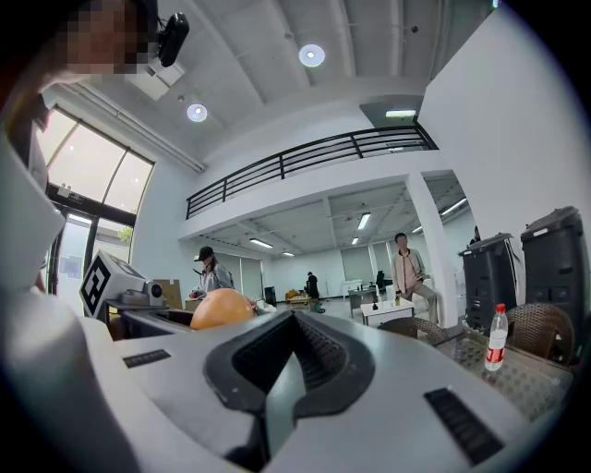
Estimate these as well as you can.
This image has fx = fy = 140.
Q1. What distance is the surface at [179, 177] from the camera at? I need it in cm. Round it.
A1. 308

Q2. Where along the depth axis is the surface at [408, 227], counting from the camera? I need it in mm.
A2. 4891

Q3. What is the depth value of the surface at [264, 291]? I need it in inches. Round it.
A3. 240

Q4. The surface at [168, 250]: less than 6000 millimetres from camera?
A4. yes

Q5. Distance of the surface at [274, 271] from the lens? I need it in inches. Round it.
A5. 247

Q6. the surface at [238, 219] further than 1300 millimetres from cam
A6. yes

